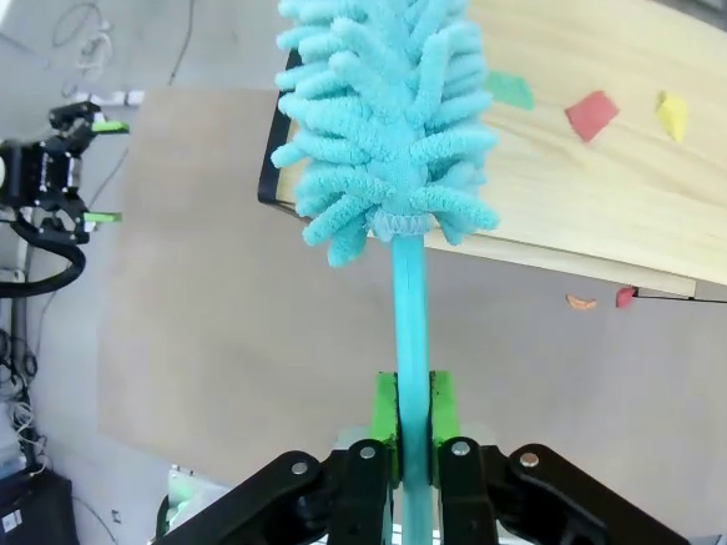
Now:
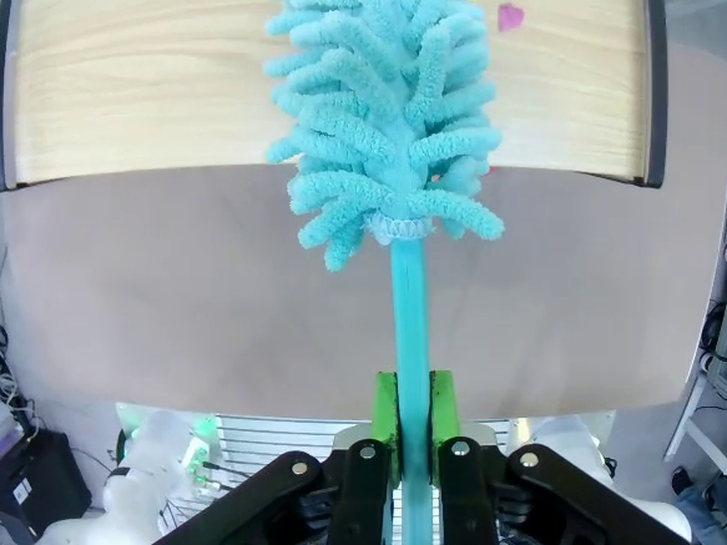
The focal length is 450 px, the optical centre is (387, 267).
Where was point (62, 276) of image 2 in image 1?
[164, 326]
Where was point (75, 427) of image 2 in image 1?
[83, 477]
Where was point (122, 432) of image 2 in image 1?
[167, 500]
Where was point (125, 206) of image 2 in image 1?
[260, 273]
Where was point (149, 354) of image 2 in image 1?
[242, 429]
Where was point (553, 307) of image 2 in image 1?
[651, 437]
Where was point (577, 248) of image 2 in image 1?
[680, 384]
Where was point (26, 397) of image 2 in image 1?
[39, 432]
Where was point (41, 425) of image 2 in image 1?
[48, 465]
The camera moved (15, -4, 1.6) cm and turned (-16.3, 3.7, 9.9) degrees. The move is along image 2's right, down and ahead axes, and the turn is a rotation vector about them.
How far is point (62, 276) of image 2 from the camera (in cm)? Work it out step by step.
In image 1: (164, 326)
Lens distortion: too large to triangulate
Depth ≈ 59.5 cm
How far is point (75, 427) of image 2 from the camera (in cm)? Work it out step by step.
In image 1: (83, 477)
Lens distortion: too large to triangulate
Depth ≈ 168.3 cm
